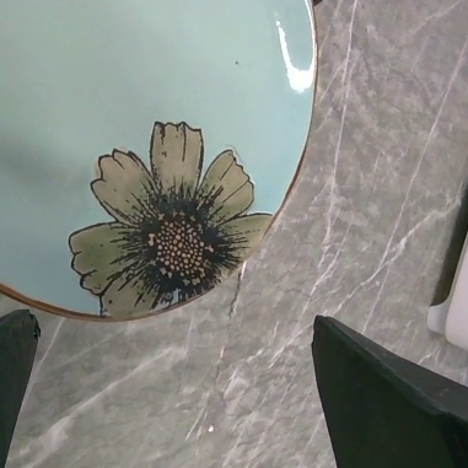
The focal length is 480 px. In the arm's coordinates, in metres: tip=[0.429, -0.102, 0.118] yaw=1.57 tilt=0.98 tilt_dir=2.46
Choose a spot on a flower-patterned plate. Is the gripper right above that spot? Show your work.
Flower-patterned plate: pixel (89, 134)
Where the gripper would land: (98, 298)
Gap right in the picture ≈ 0.003 m
Gap up in the picture ≈ 0.060 m
Picture right, in the arm's axes = (cos(yaw), sin(yaw)) = (cos(1.57), sin(1.57)) = (0.001, 1.000)
Picture up, in the arm's axes = (-sin(yaw), cos(yaw)) = (-1.000, 0.001)
Move = gap right · picture right + gap up · picture up = 0.003 · (0.001, 1.000) + 0.060 · (-1.000, 0.001) = (-0.060, 0.003) m
Target = tip + move = (0.429, -0.102) + (-0.060, 0.003) = (0.369, -0.099) m
Distance to move = √((-0.060)² + 0.003²) = 0.060 m
Lined up (within 0.02 m)? 0.060 ≥ 0.02, so no
